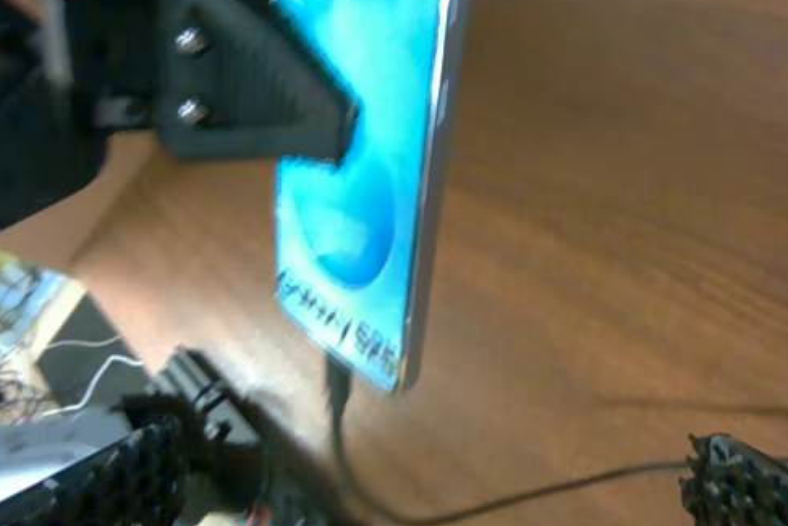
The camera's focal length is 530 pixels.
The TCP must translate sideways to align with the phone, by 1.2 centimetres left.
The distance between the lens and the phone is 12.3 centimetres.
